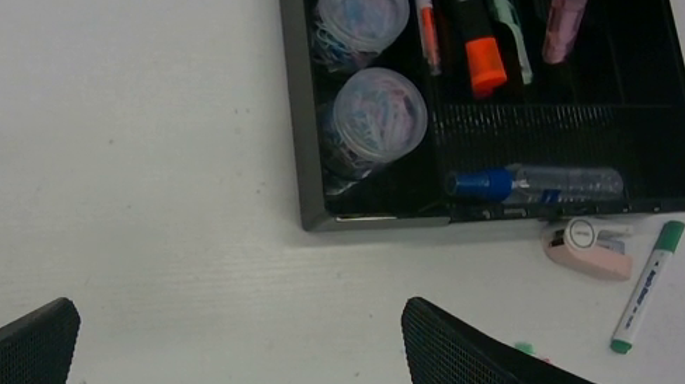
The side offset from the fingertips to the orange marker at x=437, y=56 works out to 0.141m right.
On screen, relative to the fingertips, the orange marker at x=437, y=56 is higher.
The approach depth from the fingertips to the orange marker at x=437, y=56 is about 0.298m.
